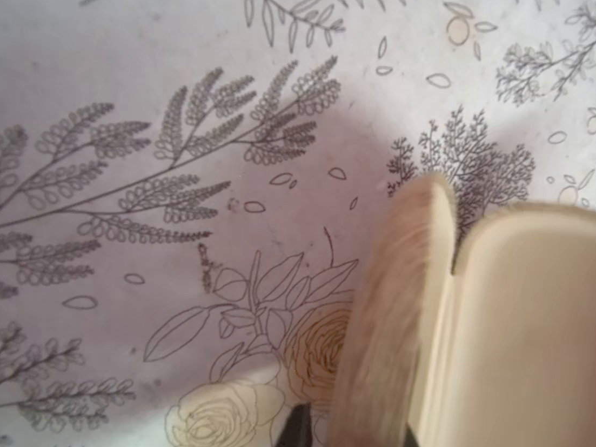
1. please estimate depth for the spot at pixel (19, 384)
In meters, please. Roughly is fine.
approximately 0.11m
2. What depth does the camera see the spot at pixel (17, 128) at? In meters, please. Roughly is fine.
approximately 0.09m
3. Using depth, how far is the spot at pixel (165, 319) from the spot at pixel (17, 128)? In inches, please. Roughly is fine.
approximately 2in
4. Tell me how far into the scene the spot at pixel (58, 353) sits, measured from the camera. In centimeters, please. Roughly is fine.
approximately 11cm
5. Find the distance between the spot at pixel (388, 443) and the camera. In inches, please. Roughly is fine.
approximately 3in
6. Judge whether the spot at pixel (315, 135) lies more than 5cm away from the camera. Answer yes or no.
yes
